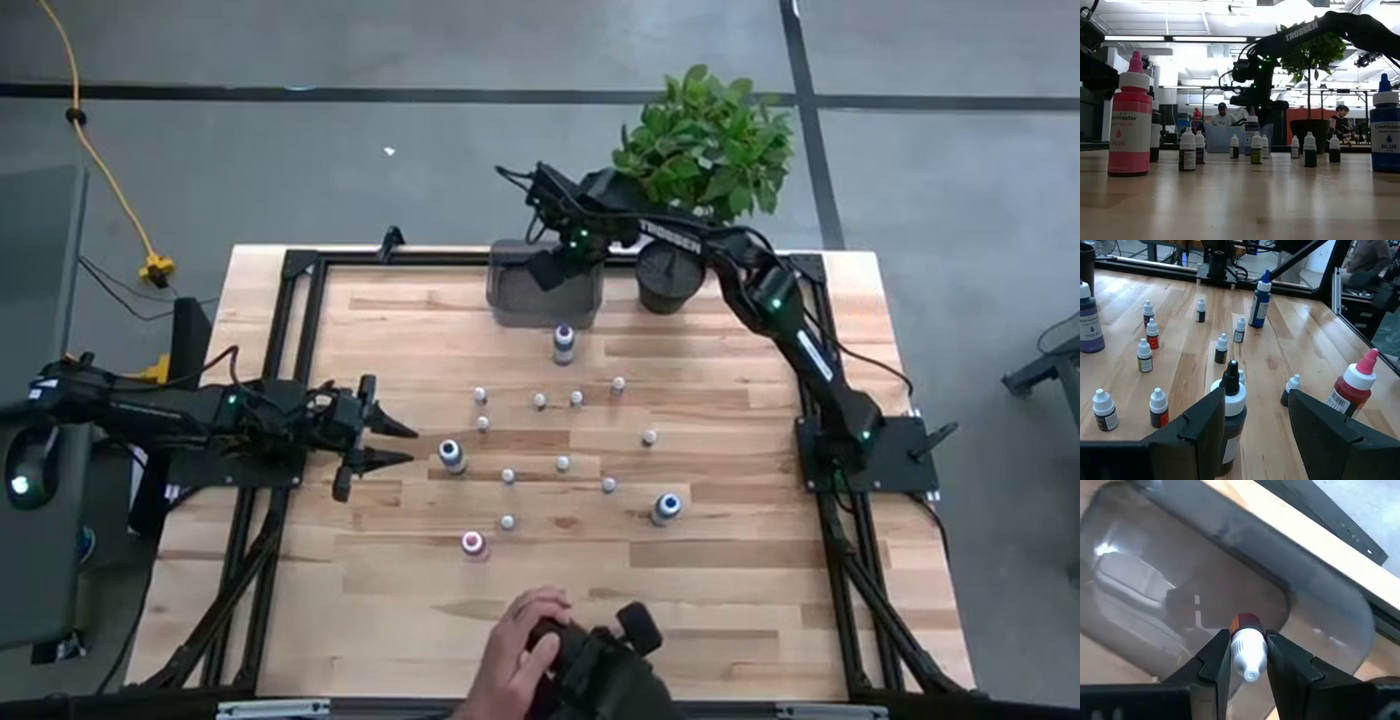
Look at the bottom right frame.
The grey tray at <1332, 594> is how far from the point at <1175, 540>?
=> 12.6 cm
Estimate the camera's range to the tiny white-capped bottle at <1246, 655>.
=> 9.3 cm
What is the distance between the camera and the grey tray at <1332, 594>?
=> 16.6 cm
Need depth of the point at <1284, 541> from the camera.
=> 15.3 cm
How much is the distance from the point at <1203, 582> to the tiny white-capped bottle at <1246, 655>?
=> 8.8 cm
